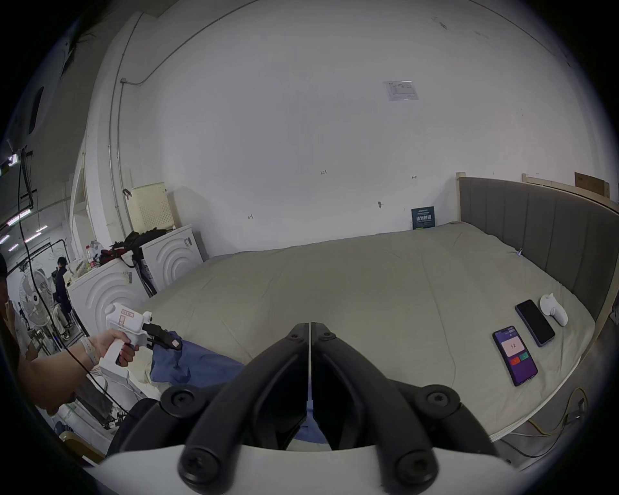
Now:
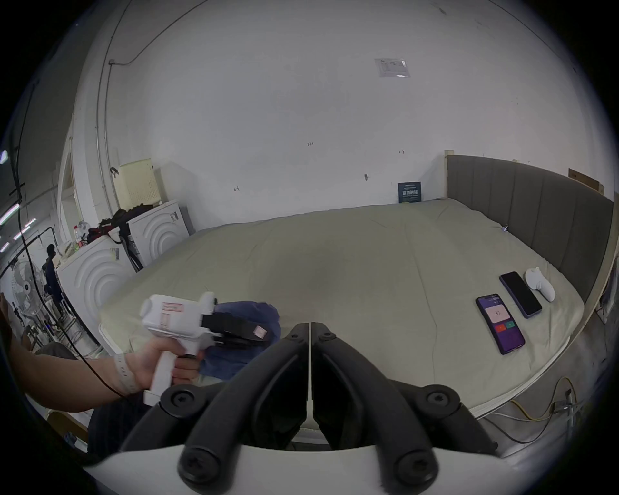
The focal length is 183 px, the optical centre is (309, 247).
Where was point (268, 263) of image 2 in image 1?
[286, 299]
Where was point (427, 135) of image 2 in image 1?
[438, 158]
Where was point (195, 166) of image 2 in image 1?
[209, 192]
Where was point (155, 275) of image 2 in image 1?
[170, 303]
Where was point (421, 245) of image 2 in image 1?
[438, 277]
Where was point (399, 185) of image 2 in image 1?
[413, 210]
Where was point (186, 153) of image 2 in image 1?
[199, 179]
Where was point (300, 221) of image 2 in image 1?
[315, 251]
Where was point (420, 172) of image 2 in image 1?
[432, 196]
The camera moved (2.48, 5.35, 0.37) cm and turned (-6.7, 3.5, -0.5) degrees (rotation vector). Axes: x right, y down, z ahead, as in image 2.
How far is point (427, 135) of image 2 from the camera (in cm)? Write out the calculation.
Match in image 1: (438, 158)
Lens distortion: too large to triangulate
Depth by eye ≈ 92.8 cm
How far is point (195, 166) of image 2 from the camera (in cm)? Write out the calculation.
Match in image 1: (209, 192)
Lens distortion: too large to triangulate
Depth by eye ≈ 130.2 cm
